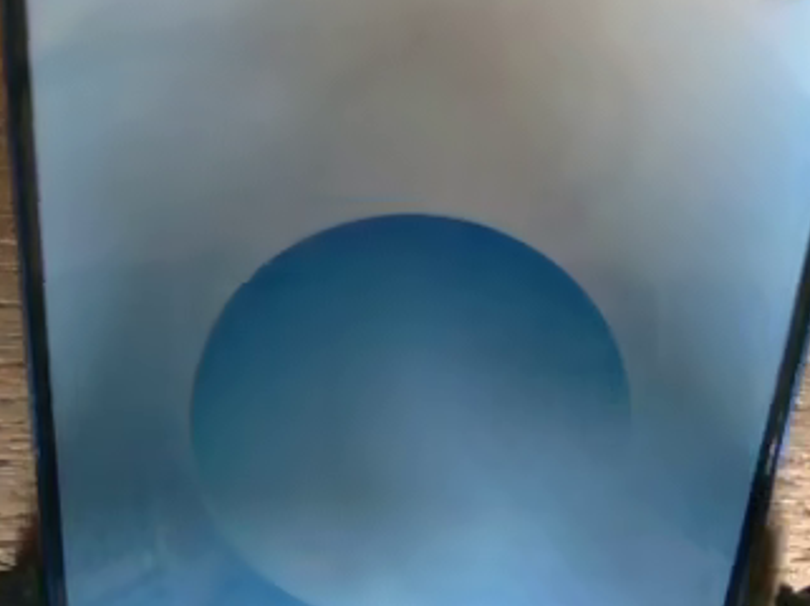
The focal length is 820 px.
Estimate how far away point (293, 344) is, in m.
0.08
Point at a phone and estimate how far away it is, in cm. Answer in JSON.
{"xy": [435, 122], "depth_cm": 7.5}
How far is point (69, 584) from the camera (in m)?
0.09
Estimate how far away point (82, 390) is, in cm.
8.3
